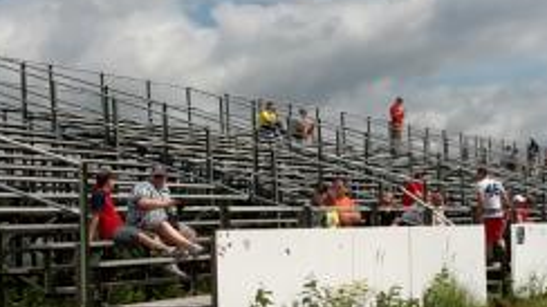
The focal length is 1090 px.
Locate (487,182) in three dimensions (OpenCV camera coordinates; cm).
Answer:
(384, 53, 1961)

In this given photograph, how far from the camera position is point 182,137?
27.2 m

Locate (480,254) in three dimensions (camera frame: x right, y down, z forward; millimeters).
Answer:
(3602, 1751, 18878)

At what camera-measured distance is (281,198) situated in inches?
919

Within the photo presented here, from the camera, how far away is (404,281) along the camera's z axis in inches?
639

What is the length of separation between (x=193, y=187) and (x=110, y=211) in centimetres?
607

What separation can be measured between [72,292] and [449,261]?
24.2 feet

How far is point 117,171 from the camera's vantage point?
2002 cm

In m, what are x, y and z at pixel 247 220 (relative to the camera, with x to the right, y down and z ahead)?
(-0.46, 1.19, 19.33)

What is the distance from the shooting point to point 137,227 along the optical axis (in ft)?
44.3

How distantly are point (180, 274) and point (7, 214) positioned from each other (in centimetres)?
235

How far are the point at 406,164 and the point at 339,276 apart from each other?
20944 mm

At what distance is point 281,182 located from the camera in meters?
24.9

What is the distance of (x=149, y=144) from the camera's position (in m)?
23.8

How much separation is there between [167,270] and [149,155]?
8599mm

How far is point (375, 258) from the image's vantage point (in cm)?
1543

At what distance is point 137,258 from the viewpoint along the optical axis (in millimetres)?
14100

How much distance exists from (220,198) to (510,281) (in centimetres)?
578
